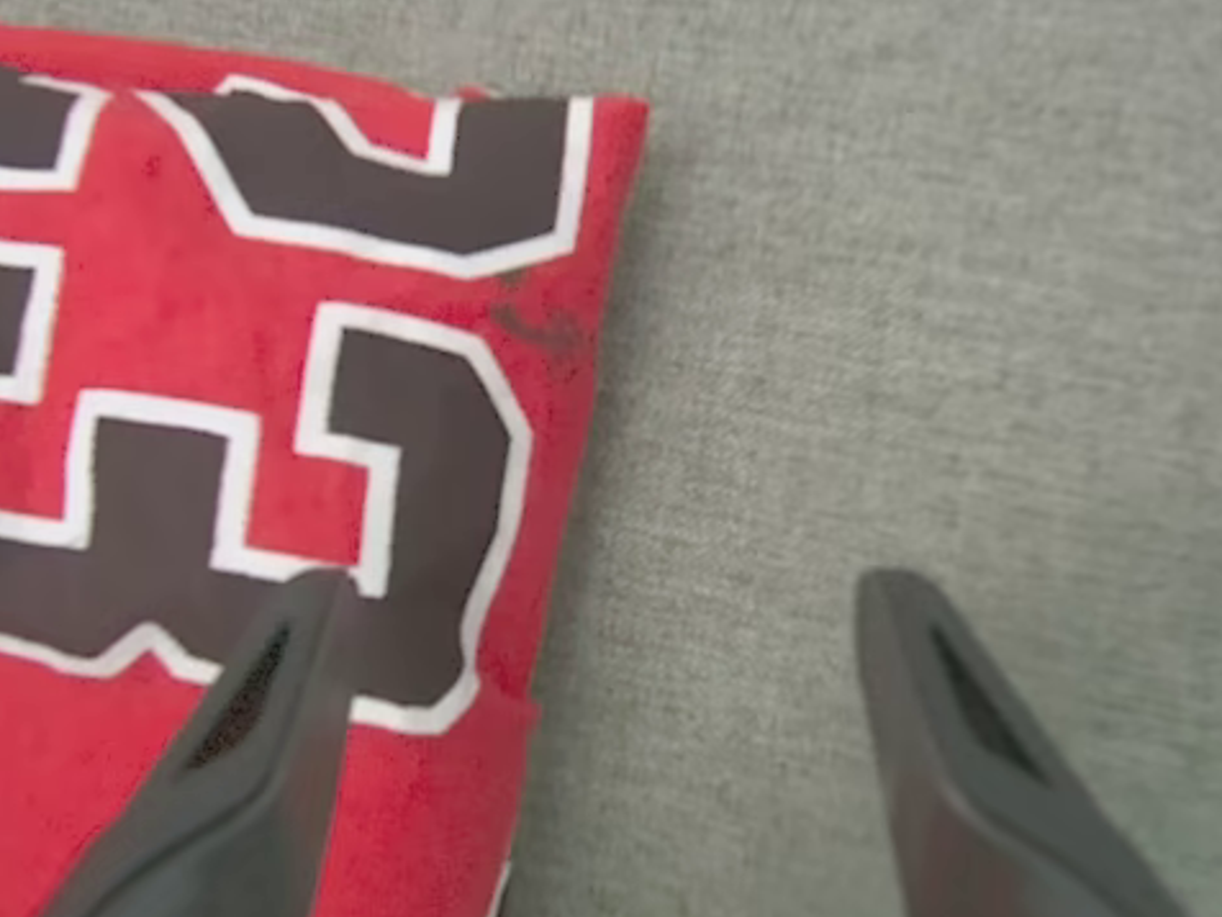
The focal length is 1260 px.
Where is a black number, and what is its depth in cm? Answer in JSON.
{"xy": [404, 170], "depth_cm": 13.6}
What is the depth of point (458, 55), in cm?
16.9
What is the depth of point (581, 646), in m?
0.16
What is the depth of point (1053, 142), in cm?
15.3
